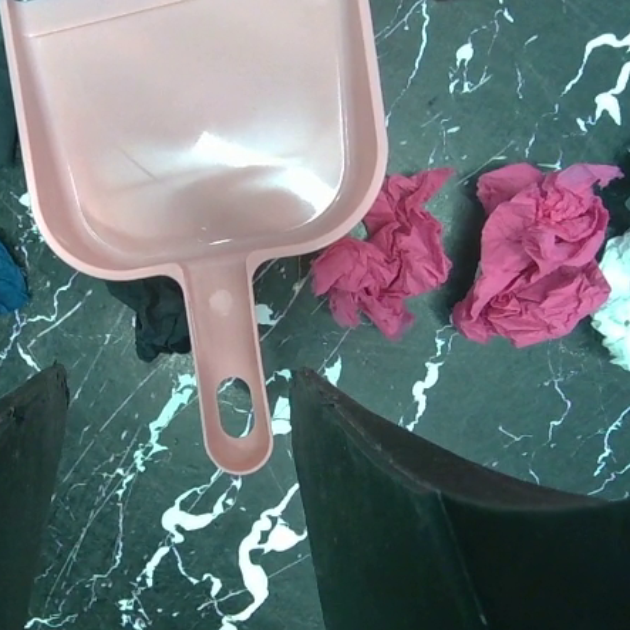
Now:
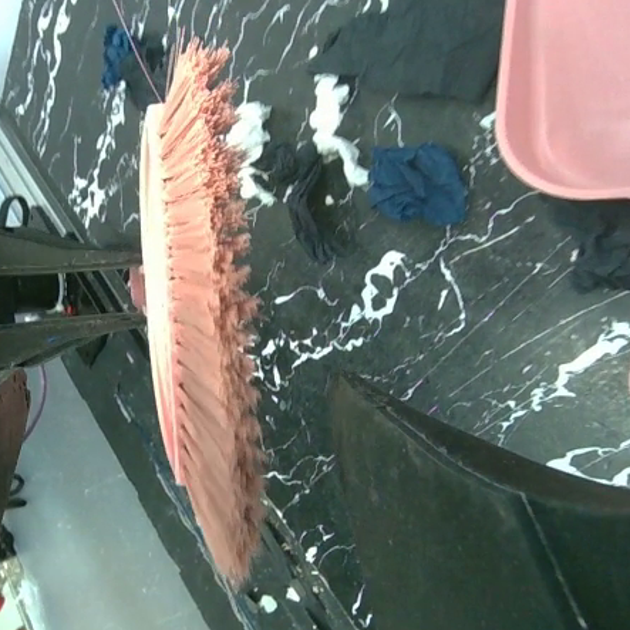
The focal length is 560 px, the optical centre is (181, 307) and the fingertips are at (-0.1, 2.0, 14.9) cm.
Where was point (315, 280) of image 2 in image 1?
out of view
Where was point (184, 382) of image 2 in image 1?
out of view
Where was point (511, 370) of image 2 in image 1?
[111, 440]
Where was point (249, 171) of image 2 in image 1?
out of view
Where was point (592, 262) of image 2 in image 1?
[149, 334]
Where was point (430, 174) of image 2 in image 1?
out of view
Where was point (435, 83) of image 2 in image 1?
out of view
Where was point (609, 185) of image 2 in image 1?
[145, 259]
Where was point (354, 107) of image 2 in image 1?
out of view
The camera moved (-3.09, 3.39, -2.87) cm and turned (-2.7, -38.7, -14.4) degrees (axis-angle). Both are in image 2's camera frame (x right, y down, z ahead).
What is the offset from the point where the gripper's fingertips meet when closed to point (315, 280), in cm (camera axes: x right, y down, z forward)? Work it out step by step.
Same point in image 1: out of view, so can't triangulate
Estimated depth ≈ 35.6 cm
Right of the camera = (x − centre x) × depth ÷ focal length = (315 − 181) × 35.6 ÷ 560 = 8.5 cm
Down from the camera = (y − centre y) × depth ÷ focal length = (280 − 307) × 35.6 ÷ 560 = -1.7 cm
From the fingertips = (right, down, depth) − fingertips = (8.5, -1.7, 35.6) − (-0.1, 2.0, 14.9) = (8.6, -3.7, 20.7) cm
Would the fingertips close on that exact spot? no
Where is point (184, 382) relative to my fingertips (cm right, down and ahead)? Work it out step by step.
Same point in image 1: out of view, so can't triangulate
Estimated depth ≈ 16.5 cm
Right of the camera = (x − centre x) × depth ÷ focal length = (184 − 181) × 16.5 ÷ 560 = 0.1 cm
Down from the camera = (y − centre y) × depth ÷ focal length = (382 − 307) × 16.5 ÷ 560 = 2.2 cm
From the fingertips = (right, down, depth) − fingertips = (0.1, 2.2, 16.5) − (-0.1, 2.0, 14.9) = (0.2, 0.2, 1.6) cm
Would the fingertips close on that exact spot? maybe
